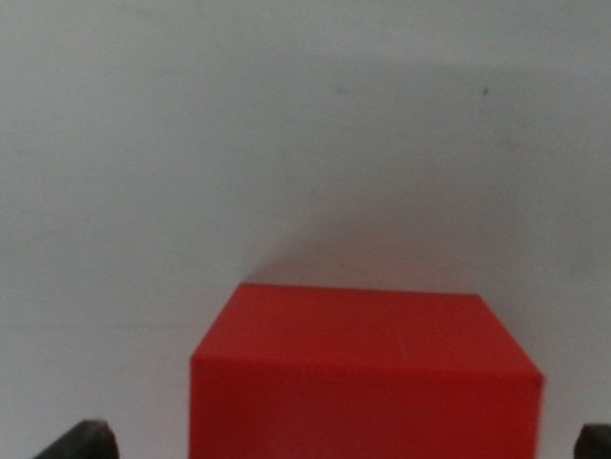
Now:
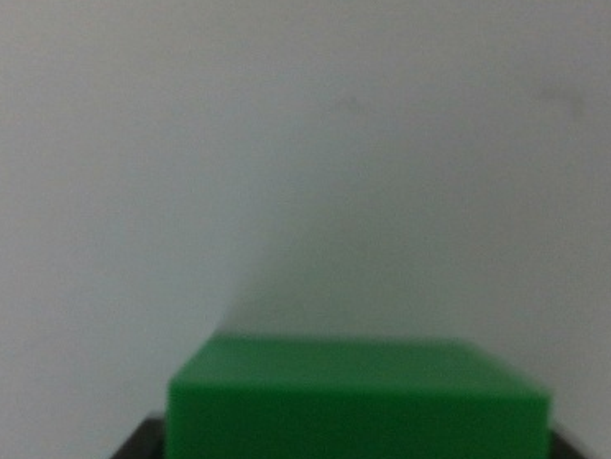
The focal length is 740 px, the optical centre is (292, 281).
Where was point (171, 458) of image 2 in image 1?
on the gripper
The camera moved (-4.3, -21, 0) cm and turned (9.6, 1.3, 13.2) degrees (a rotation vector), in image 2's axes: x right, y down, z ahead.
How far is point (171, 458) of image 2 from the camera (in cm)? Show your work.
Match in image 1: it moves with the camera, so can't triangulate
Depth by eye ≈ 10.2 cm
